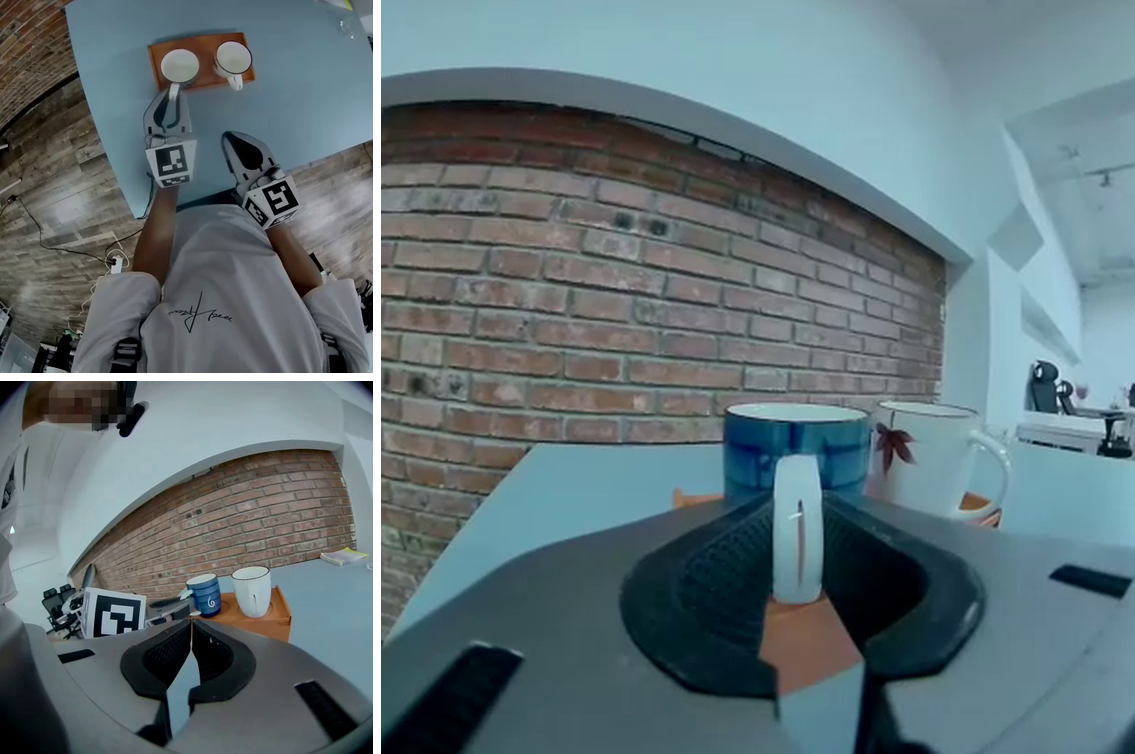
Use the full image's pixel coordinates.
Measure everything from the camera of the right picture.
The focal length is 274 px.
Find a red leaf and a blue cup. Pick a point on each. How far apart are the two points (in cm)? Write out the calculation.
Red leaf: pixel (893, 443), depth ~ 17.0 cm
Blue cup: pixel (796, 447), depth ~ 11.2 cm
Difference in the image plane ~ 6.7 cm
Depth difference = 17.0 - 11.2 = 5.8 cm
Distance = sqrt(difference in the image plane**2 + depth difference**2) = sqrt(6.7**2 + 5.8**2) = 8.9 cm
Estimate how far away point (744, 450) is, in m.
0.116
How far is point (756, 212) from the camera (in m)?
0.601
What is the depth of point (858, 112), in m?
0.591
